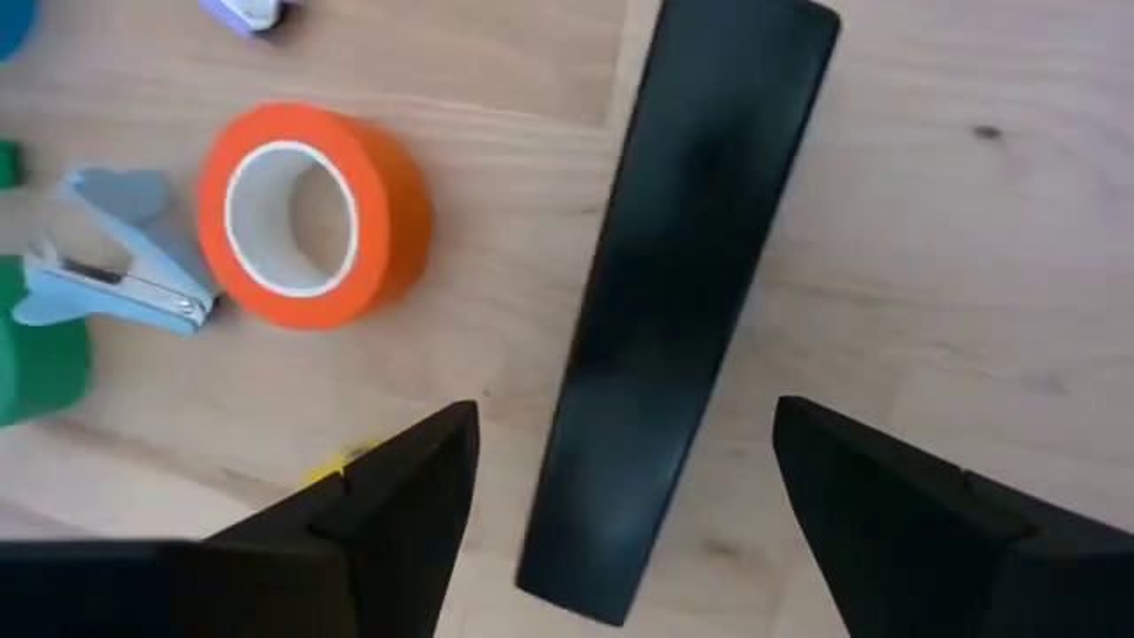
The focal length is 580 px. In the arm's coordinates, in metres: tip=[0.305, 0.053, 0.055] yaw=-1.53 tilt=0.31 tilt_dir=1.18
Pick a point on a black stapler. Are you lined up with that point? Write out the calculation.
Black stapler: at (683, 303)
Going straight down, the gripper lands at: (635, 402)
Error right in the image ≈ 0.009 m
Error up in the image ≈ 0.022 m
Image right, in the arm's axes = (cos(yaw), sin(yaw)) = (cos(-1.53), sin(-1.53)) = (0.041, -0.999)
Image up, in the arm's axes = (-sin(yaw), cos(yaw)) = (0.999, 0.041)
Move = error right · image right + error up · image up = 0.009 · (0.041, -0.999) + 0.022 · (0.999, 0.041) = (0.022, -0.008) m
New position = tip + move = (0.305, 0.053) + (0.022, -0.008) = (0.327, 0.045) m
Distance to move = √(0.022² + (-0.008)²) = 0.023 m
Lined up (within 0.02 m)? 0.023 ≥ 0.02, so no
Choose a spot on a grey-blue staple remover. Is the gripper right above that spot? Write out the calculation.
Grey-blue staple remover: at (156, 303)
Going straight down, the gripper lands at: (635, 402)
Error right in the image ≈ -0.161 m
Error up in the image ≈ 0.007 m
Image right, in the arm's axes = (cos(yaw), sin(yaw)) = (cos(-1.53), sin(-1.53)) = (0.041, -0.999)
Image up, in the arm's axes = (-sin(yaw), cos(yaw)) = (0.999, 0.041)
Move = error right · image right + error up · image up = -0.161 · (0.041, -0.999) + 0.007 · (0.999, 0.041) = (0.000, 0.161) m
New position = tip + move = (0.305, 0.053) + (0.000, 0.161) = (0.305, 0.214) m
Distance to move = √(0.000² + 0.161²) = 0.161 m
Lined up (within 0.02 m)? 0.161 ≥ 0.02, so no
